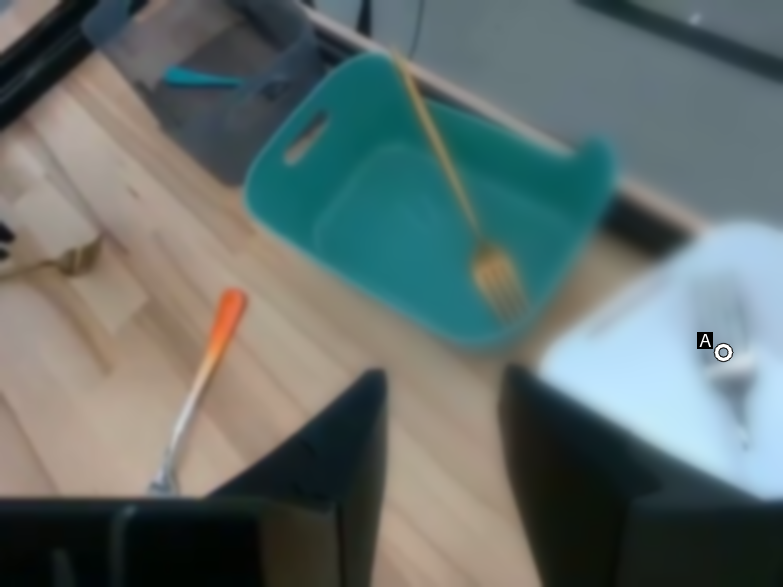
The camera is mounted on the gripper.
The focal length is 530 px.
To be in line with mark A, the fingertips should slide 0.167 m right.
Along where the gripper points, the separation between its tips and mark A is 0.164 m.
